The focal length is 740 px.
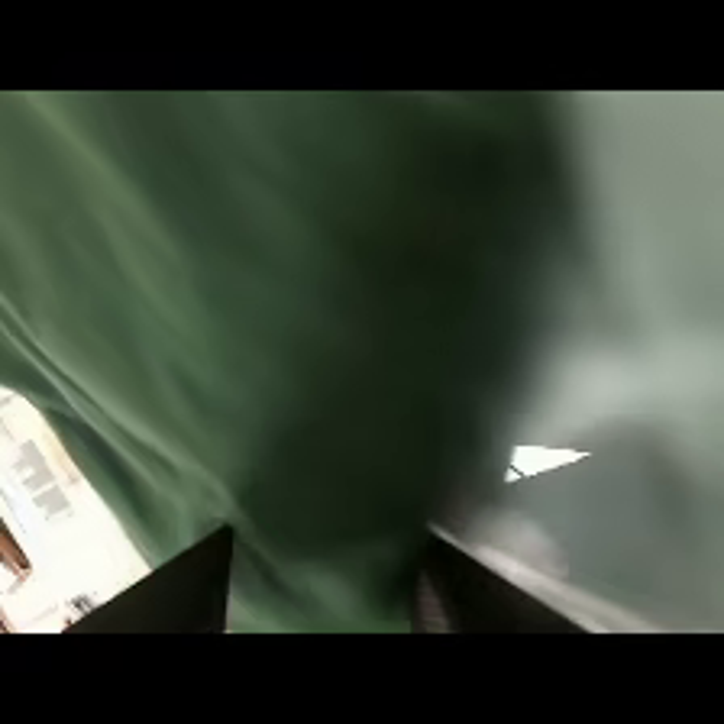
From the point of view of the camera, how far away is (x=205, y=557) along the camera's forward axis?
16.9cm

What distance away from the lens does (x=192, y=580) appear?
0.512 feet
